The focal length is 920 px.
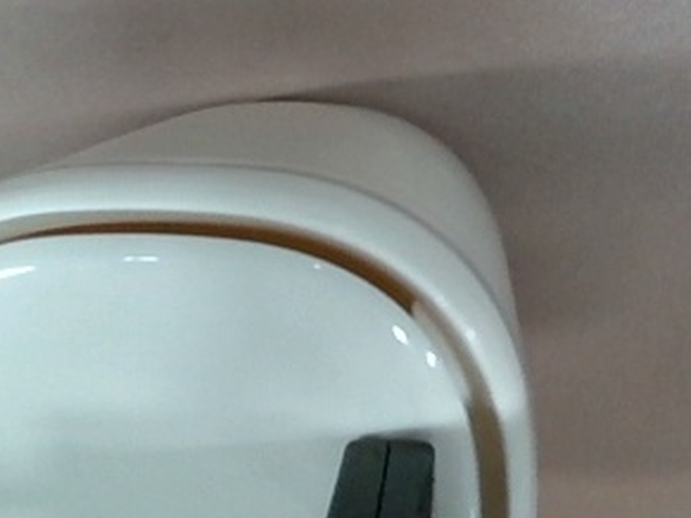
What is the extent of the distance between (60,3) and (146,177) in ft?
0.493

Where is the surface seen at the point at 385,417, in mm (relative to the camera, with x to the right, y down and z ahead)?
(8, 27, 165)

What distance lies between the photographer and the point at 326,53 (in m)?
0.283

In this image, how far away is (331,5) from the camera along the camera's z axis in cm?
27.8

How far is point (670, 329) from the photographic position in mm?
293

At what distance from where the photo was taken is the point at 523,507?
0.171 metres

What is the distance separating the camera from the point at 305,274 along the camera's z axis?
15.9cm

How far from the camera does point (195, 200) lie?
0.533 ft

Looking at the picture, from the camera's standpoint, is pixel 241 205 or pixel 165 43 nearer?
pixel 241 205

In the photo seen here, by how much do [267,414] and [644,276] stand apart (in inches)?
6.50

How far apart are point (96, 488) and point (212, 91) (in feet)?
0.485

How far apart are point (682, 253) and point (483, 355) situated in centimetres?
14.9

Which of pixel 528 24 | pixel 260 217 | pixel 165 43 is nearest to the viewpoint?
pixel 260 217

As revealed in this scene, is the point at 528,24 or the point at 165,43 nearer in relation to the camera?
the point at 528,24

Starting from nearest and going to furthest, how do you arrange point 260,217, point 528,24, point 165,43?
point 260,217
point 528,24
point 165,43

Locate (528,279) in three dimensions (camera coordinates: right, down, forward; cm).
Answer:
(6.0, 0.6, 29.5)

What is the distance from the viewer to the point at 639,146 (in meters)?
0.276

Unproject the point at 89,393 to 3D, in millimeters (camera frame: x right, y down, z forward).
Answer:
(-44, 23, 170)

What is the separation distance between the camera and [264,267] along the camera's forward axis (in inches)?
6.27

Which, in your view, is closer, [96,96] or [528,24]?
[528,24]

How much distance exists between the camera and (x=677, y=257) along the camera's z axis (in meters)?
0.285

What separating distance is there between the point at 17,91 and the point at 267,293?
179mm

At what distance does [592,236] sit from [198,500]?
0.162 metres
